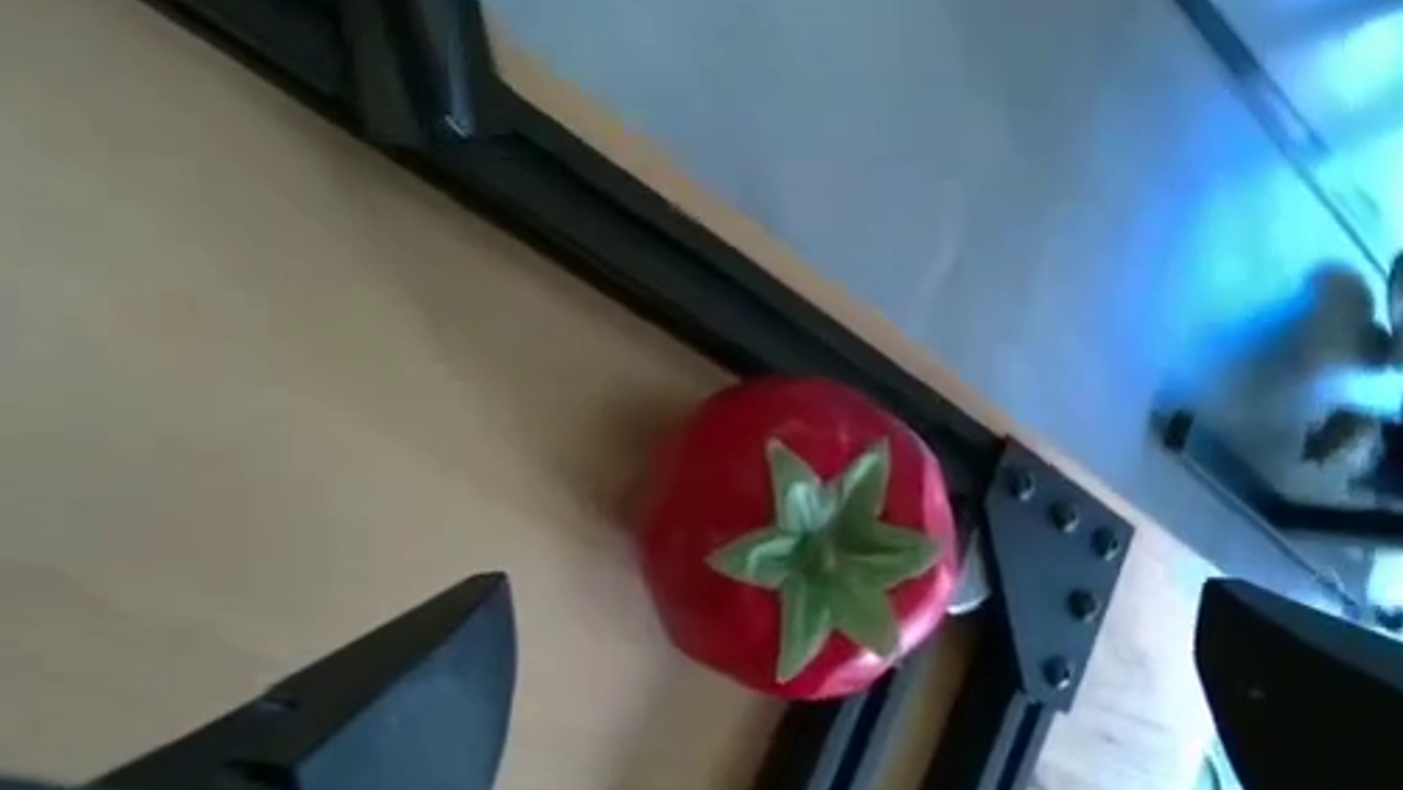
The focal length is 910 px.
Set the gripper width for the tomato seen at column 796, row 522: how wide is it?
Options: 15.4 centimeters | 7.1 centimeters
7.1 centimeters
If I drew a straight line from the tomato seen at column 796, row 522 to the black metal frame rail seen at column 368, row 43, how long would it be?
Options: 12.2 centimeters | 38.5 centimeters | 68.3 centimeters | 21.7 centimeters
12.2 centimeters
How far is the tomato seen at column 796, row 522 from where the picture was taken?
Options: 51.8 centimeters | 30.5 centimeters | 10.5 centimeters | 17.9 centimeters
17.9 centimeters
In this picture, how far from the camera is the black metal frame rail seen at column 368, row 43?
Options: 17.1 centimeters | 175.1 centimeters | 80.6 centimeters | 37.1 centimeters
17.1 centimeters
